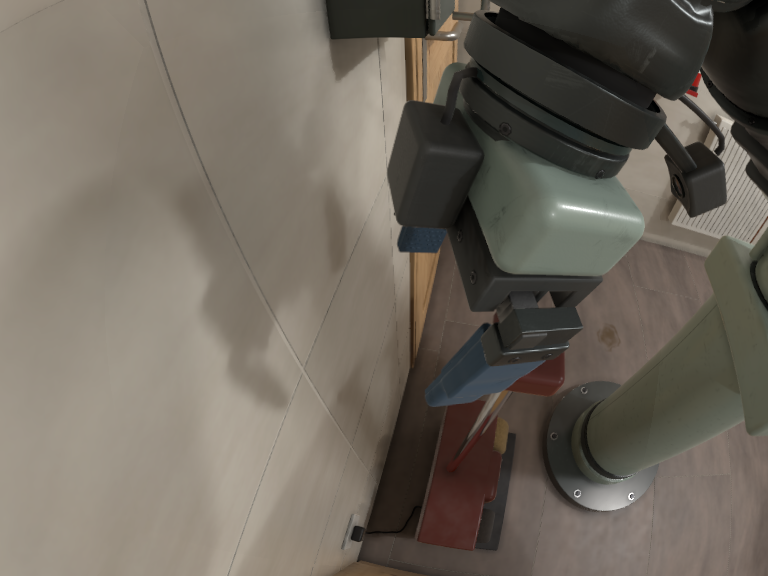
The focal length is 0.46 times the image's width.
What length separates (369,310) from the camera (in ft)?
1.674

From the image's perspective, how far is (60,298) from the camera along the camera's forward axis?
0.082 meters

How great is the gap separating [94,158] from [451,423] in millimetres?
916

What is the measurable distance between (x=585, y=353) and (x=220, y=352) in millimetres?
1395

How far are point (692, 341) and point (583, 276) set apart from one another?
2.217ft

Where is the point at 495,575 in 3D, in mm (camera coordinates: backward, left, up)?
(-790, -336, -867)

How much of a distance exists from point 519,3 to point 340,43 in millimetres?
236

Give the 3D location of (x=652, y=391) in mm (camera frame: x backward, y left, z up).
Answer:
(-620, -606, -234)

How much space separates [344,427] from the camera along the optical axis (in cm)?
47.5

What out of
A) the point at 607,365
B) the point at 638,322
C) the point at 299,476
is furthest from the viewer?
the point at 638,322

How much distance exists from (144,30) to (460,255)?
5.78 inches

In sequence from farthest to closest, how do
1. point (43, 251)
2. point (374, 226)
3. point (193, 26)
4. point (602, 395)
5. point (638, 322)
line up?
point (638, 322) > point (602, 395) > point (374, 226) > point (193, 26) > point (43, 251)

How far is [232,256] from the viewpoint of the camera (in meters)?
0.179

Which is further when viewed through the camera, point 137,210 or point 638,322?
point 638,322

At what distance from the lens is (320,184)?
0.274 meters

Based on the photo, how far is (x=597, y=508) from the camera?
32.96 inches

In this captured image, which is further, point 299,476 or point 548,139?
point 299,476

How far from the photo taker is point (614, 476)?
82.3 centimetres

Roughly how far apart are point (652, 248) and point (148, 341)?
2139 millimetres

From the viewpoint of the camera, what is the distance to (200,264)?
0.507ft

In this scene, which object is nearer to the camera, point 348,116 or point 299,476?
point 348,116

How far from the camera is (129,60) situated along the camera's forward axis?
0.279ft

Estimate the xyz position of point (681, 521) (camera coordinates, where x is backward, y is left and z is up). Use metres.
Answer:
(-0.757, -1.069, -0.839)
